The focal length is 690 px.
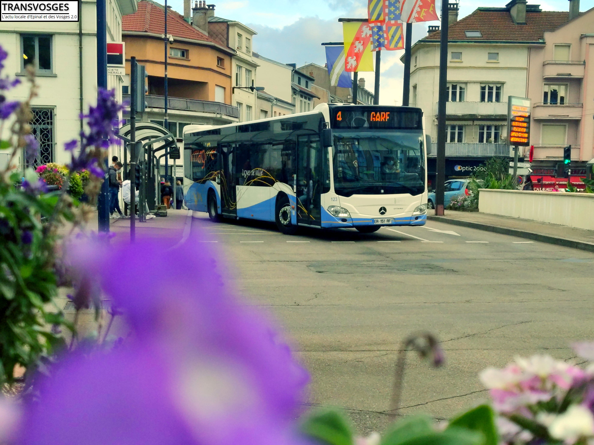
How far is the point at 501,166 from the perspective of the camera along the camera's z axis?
2991cm

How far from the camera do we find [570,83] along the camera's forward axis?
5444 cm

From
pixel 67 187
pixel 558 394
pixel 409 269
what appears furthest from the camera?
pixel 409 269

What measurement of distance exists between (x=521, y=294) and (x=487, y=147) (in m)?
49.0

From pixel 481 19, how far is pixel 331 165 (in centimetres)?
4806

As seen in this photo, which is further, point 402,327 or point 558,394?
point 402,327

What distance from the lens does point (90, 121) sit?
1223 millimetres

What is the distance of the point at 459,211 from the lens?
28.2 metres

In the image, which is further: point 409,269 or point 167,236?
point 409,269

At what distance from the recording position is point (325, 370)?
5.00 meters

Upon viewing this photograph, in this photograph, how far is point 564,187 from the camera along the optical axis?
33.8 m

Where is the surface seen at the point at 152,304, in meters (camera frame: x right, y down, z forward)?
(-0.13, 0.08, 0.65)

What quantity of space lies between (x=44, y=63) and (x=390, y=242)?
47.5ft

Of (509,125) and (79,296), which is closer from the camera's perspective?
(79,296)

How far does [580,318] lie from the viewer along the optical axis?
708cm

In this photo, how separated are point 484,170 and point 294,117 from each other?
15.5 m

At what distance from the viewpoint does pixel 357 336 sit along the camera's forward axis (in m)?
6.11

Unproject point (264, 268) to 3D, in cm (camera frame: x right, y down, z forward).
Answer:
(-51, 72, 1080)

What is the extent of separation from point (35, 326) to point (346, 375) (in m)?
3.97

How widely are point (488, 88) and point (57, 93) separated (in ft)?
134

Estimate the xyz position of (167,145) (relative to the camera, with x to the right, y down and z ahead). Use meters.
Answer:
(-4.50, -2.69, 24.17)

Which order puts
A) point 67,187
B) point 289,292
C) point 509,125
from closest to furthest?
1. point 67,187
2. point 289,292
3. point 509,125

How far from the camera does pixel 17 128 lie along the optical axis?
1.32 metres
